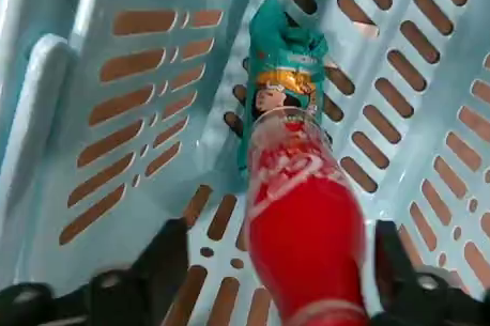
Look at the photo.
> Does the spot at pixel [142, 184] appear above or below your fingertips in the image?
above
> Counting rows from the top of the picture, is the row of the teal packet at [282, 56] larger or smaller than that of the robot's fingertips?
smaller
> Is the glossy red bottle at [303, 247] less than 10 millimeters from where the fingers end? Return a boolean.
false
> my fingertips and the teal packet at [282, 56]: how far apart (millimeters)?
116 millimeters
